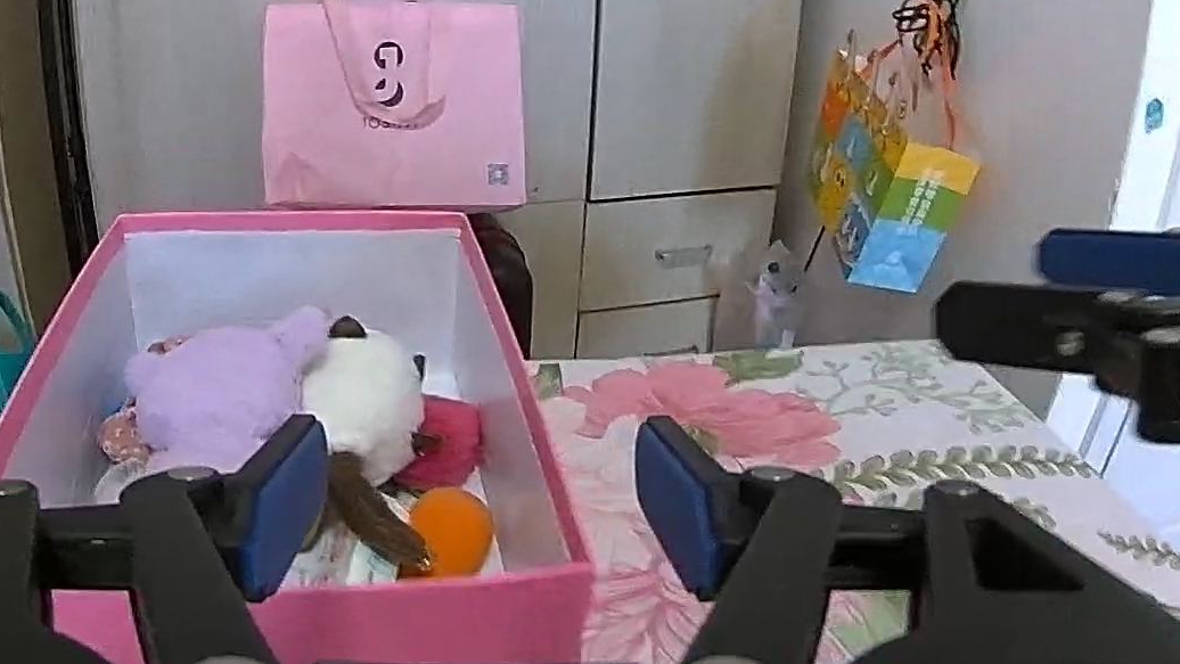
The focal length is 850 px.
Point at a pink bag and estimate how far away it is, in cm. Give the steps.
Pixel: (390, 105)
Opposite edges: (264, 43), (518, 46)
Apparent size = √((518 − 264)² + (46 − 43)²) = 254 px
True size ≈ 30.9 cm
Distance from the camera = focal length × true size ÷ apparent size = 850 × 30.9 ÷ 254 = 103.4 cm
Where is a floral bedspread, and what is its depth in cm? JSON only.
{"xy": [883, 418], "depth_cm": 48.9}
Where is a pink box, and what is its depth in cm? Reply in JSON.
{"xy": [162, 275], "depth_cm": 47.3}
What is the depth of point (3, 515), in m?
0.08
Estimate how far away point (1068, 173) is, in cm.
72.1
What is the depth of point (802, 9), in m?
1.25
